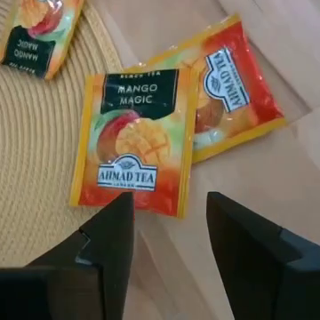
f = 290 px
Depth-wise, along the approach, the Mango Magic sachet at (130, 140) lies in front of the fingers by 0.05 m.
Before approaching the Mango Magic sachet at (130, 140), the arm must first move 0.02 m to the left and 0.01 m up.
